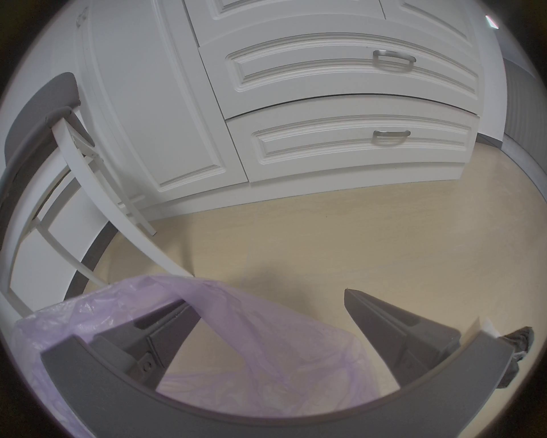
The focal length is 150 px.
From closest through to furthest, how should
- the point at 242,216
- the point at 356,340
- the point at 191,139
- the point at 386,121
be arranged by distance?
the point at 356,340
the point at 386,121
the point at 191,139
the point at 242,216

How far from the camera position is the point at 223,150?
1.167ft

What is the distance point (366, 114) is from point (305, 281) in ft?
1.27

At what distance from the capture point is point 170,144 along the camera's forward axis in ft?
1.11

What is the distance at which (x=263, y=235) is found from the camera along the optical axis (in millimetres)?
376

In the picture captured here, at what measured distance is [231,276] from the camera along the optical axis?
1.028 feet

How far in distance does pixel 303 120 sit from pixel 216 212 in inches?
15.68

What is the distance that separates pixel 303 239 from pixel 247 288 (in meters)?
0.17

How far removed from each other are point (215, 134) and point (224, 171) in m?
0.11

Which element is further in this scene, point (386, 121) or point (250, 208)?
point (250, 208)

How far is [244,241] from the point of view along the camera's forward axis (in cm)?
37.8

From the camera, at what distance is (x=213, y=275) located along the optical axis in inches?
12.76

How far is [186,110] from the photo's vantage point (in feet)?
0.90

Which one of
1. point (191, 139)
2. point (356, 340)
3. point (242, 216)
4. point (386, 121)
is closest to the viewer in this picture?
point (356, 340)

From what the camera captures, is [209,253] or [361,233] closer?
[361,233]

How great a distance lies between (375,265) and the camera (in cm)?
24.6

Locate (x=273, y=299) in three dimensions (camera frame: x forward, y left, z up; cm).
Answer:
(25.7, -0.1, -15.0)

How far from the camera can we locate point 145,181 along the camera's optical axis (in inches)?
16.90

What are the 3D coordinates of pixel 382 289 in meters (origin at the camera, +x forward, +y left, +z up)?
(0.212, -0.196, -0.124)

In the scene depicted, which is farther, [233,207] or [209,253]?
[233,207]

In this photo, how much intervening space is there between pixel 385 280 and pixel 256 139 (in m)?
0.41

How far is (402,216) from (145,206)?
3.042ft

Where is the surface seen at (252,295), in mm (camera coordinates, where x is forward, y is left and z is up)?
(271, 41, -149)
